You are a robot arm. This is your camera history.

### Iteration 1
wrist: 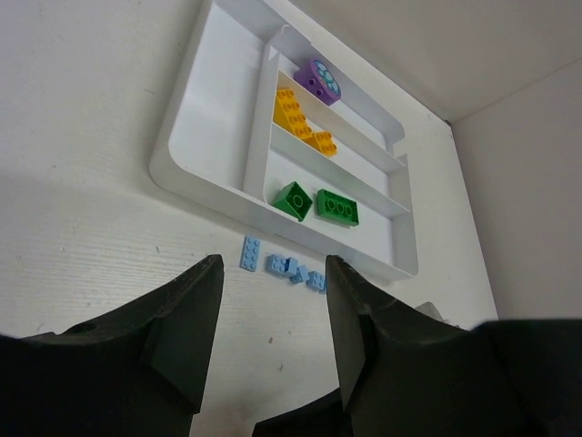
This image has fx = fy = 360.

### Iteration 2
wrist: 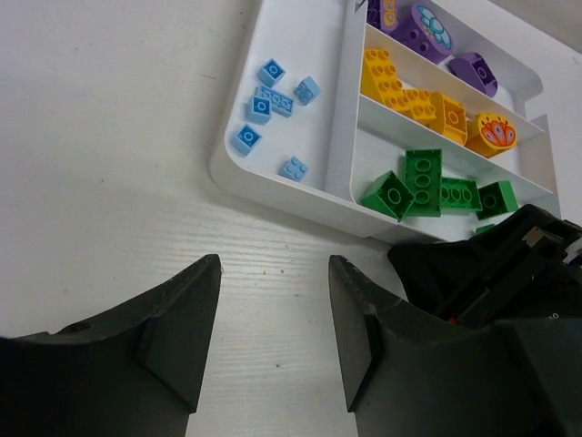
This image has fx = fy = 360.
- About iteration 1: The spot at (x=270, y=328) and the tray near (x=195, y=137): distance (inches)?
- Looks like 7.6 inches.
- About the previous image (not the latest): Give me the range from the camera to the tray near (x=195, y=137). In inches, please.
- I'd say 13.3 inches.
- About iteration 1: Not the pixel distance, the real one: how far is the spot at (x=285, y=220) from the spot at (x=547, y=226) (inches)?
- My estimate is 24.7 inches.
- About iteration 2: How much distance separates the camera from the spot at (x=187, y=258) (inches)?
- The depth is 9.0 inches.
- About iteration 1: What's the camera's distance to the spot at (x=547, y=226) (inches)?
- Close to 27.4 inches.
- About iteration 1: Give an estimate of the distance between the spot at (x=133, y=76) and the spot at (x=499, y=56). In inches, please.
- My estimate is 27.6 inches.
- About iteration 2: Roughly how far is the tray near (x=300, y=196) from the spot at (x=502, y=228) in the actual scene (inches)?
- Looks like 4.8 inches.
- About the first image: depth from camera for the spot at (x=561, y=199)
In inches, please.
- I'd say 27.1 inches.
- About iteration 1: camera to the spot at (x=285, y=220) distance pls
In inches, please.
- Depth: 13.2 inches.
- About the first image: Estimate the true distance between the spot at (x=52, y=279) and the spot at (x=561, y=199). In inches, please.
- Close to 32.6 inches.
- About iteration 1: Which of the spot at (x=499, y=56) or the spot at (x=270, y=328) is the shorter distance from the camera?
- It's the spot at (x=270, y=328).
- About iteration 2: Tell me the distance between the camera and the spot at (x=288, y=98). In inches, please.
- Around 11.4 inches.
